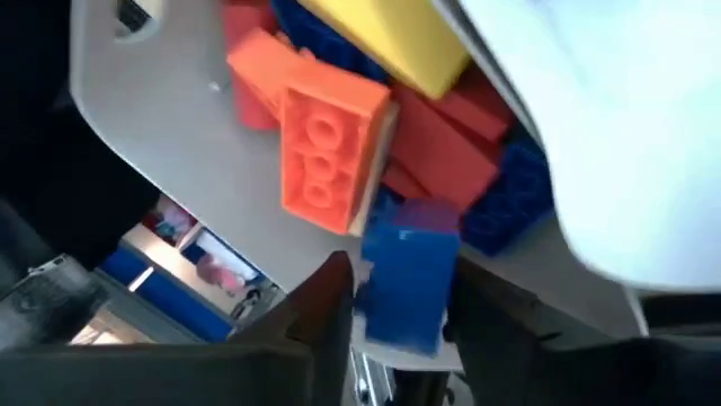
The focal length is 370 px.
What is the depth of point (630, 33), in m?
0.12
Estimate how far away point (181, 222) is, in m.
2.05
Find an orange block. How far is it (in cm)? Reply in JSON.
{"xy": [332, 147], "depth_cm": 12.8}
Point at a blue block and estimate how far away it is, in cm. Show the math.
Location: (411, 281)
Opposite edges: (372, 266), (451, 282)
Apparent span = √((451 - 372)² + (282 - 266)²) = 81 px
Real span ≈ 2.1 cm
Distance from the camera = focal length · real span / apparent span = 370 · 2.1 / 81 = 9.6 cm
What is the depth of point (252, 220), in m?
0.18
